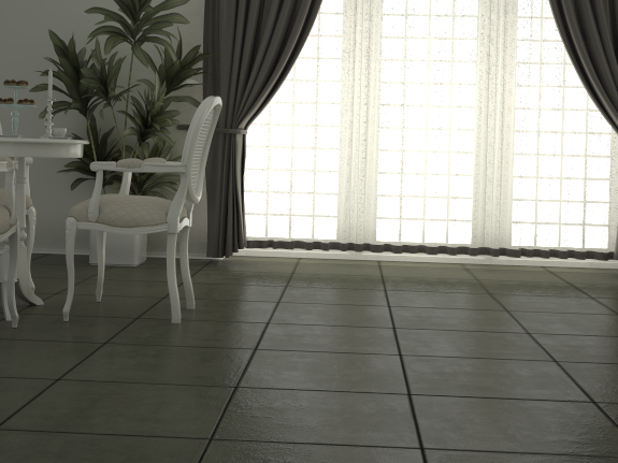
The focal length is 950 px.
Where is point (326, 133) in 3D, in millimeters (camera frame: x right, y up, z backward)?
(124, 704, -6782)

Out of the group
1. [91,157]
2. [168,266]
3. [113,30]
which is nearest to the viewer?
[168,266]

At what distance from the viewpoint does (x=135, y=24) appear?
20.0ft

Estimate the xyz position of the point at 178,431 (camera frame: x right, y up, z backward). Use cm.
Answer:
(-37, -57, -277)

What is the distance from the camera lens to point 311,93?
6737 mm

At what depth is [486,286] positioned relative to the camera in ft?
19.5

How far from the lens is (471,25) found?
6.68 meters

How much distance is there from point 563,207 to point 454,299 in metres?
1.73

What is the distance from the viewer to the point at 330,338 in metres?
4.16

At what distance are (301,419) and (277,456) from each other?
0.35m

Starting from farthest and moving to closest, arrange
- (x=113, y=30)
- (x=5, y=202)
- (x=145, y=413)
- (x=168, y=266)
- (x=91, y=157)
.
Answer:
(x=91, y=157) > (x=113, y=30) > (x=168, y=266) > (x=5, y=202) > (x=145, y=413)

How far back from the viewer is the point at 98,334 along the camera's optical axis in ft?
13.4

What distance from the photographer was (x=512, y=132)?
6.72 metres

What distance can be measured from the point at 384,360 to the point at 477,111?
333 cm

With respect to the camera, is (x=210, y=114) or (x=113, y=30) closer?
(x=210, y=114)

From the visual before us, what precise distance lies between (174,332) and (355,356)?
0.85 meters

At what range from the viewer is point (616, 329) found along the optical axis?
460cm

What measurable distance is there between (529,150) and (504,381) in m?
3.58

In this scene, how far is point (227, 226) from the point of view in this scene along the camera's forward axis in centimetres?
664

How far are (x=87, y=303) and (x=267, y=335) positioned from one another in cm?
117

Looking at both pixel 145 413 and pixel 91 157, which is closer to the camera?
pixel 145 413

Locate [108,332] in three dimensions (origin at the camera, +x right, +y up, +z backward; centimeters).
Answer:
(-87, -43, -415)
